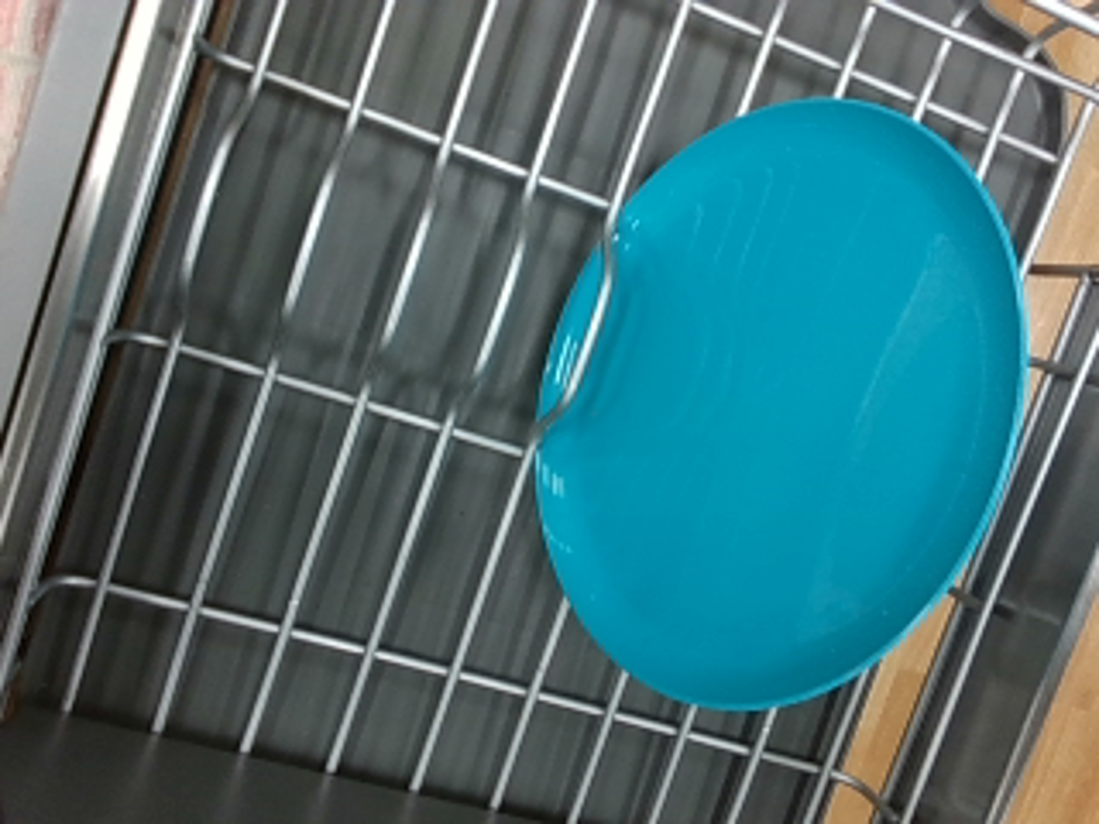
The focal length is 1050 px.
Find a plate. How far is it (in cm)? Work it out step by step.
Pixel: (774, 468)
Endpoints: (691, 699), (894, 116)
Apparent size = sqrt((894 - 691)^2 + (699 - 116)^2) = 617 px
Real size: about 16.9 cm
Distance = focal length * real size / apparent size = 1050 * 16.9 / 617 = 28.8 cm
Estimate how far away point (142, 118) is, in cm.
28.2
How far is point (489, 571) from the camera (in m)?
0.379
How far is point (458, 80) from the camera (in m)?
0.366
